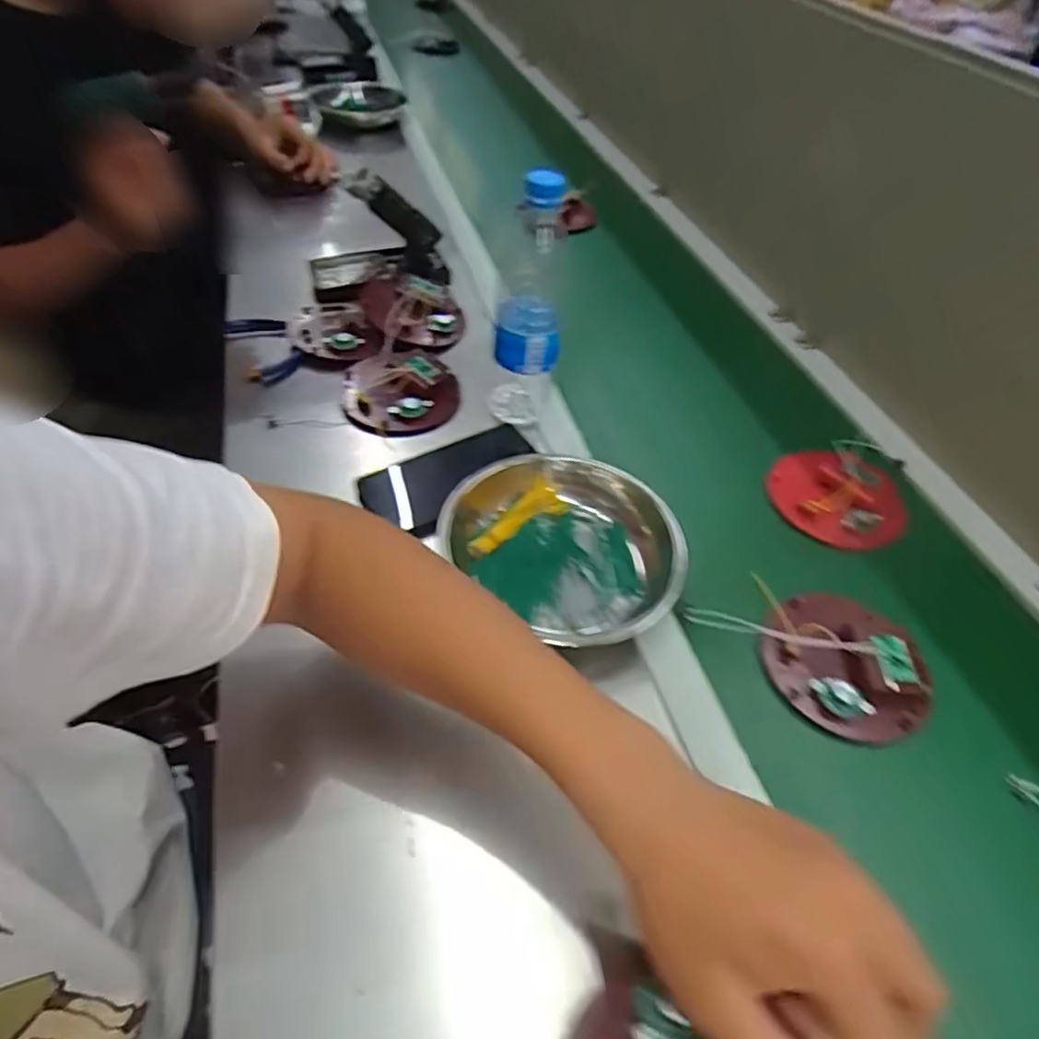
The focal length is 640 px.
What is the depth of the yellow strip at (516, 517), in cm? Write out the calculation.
Endpoints: (472, 557), (555, 488)
Real size ~ 9.1 cm
Size in pixels = sqrt((555 - 472)**2 + (557 - 488)**2) = 108 px
Depth = focal length * real size / size in pixels = 640 * 9.1 / 108 = 53.9 cm
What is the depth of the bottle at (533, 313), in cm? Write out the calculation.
Endpoints: (536, 168), (521, 429)
Real size ~ 23.5 cm
Size in pixels = sqrt((536 - 521)**2 + (429 - 168)**2) = 261 px
Depth = focal length * real size / size in pixels = 640 * 23.5 / 261 = 57.6 cm
